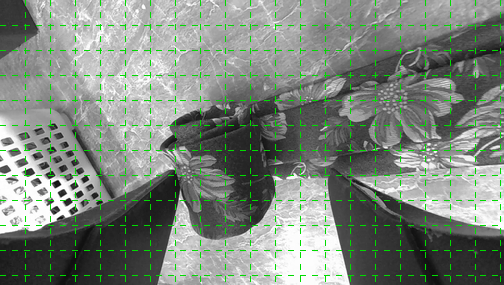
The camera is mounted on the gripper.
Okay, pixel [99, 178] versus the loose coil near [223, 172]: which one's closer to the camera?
loose coil near [223, 172]

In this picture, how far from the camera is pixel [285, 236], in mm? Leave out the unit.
209

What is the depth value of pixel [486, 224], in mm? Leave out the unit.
137

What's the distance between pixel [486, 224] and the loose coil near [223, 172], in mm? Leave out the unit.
143

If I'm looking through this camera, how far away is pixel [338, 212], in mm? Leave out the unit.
130

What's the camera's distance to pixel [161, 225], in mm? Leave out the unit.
119

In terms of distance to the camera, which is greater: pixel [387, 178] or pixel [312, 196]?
pixel [312, 196]

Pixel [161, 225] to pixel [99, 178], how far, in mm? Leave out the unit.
220

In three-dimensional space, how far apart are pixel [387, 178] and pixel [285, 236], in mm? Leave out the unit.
97

